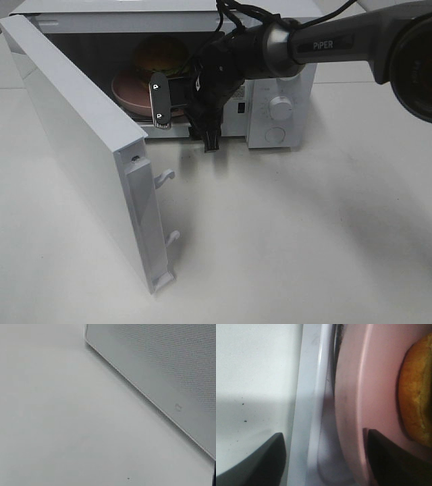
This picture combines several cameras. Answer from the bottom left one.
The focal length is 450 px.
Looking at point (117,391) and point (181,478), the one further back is point (117,391).
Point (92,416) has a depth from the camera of 37 cm.
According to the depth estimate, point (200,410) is 36 cm from the camera.
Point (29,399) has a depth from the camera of 38 cm.
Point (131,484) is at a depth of 33 cm.
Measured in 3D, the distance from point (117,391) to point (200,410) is 7 cm.
